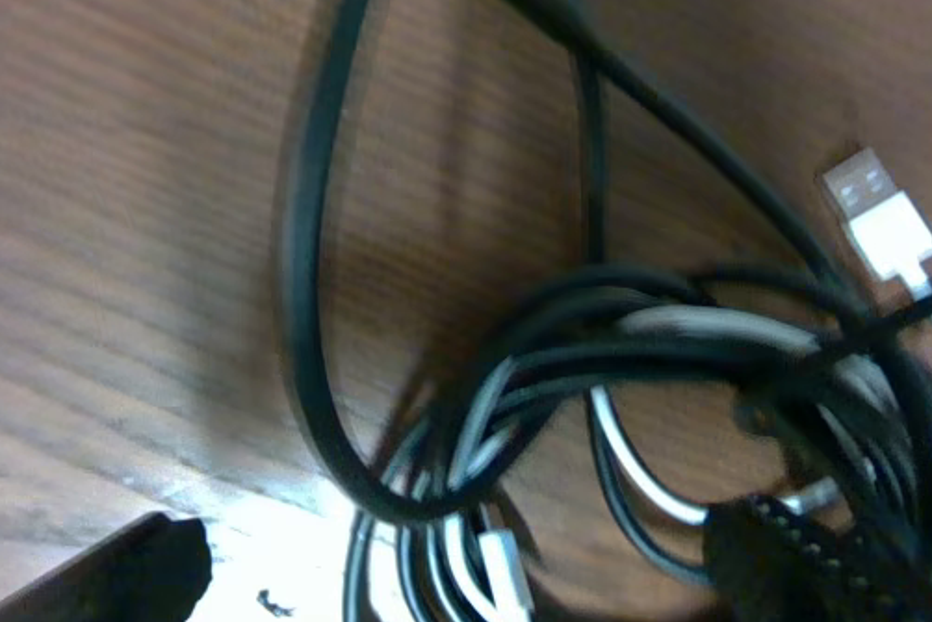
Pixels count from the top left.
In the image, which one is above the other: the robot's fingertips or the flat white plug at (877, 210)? the flat white plug at (877, 210)
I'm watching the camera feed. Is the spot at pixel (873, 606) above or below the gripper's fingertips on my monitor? below
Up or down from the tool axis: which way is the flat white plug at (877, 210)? up
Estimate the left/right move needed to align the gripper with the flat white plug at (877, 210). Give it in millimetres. right: 101
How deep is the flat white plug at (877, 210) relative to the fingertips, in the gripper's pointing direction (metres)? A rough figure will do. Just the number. 0.07
